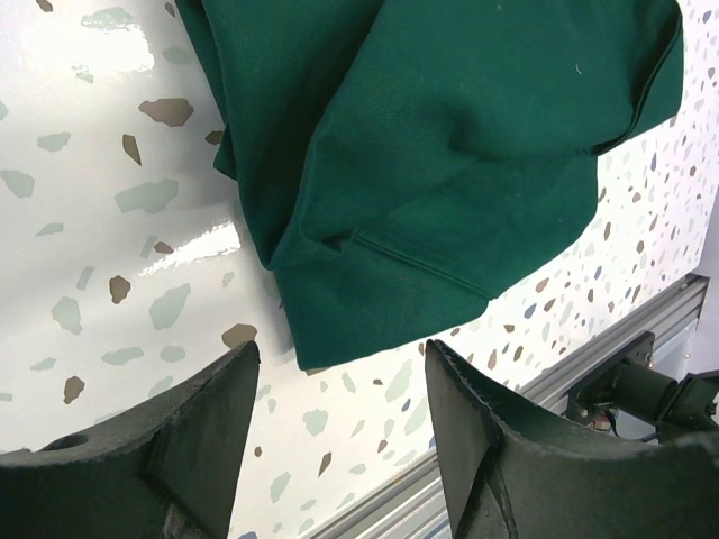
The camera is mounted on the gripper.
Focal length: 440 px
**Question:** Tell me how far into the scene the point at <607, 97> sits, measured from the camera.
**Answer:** 259mm

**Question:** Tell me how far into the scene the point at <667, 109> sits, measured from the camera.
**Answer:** 295mm

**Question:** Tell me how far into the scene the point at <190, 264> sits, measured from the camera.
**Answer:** 207mm

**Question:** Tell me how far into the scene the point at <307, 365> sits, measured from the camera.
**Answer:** 241mm

